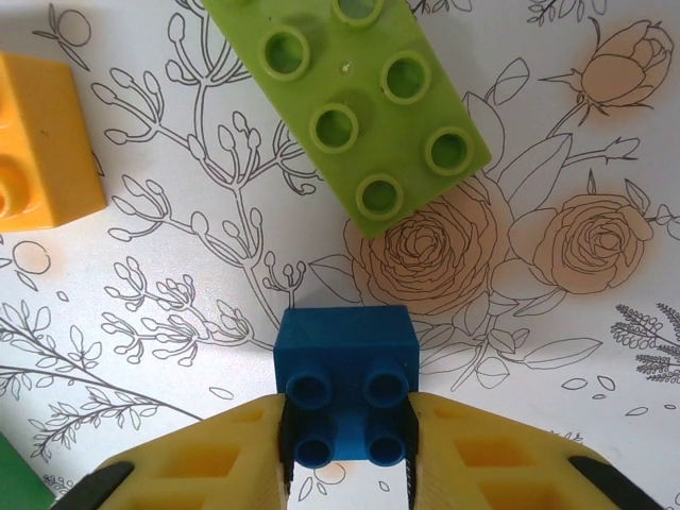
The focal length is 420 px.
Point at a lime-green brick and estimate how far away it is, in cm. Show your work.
Pixel: (361, 117)
Endpoints: (285, 123), (420, 29)
Span in pixels = sqrt((420 - 285)^2 + (123 - 29)^2) = 165 px
Actual span ≈ 3.1 cm
Depth = focal length * actual span / span in pixels = 420 * 3.1 / 165 = 7.9 cm
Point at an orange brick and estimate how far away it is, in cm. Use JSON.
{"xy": [38, 159], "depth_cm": 7.7}
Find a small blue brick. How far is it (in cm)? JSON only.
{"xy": [343, 351], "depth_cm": 8.9}
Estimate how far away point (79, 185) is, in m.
0.088
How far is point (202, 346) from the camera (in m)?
0.110
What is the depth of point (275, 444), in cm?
7.2
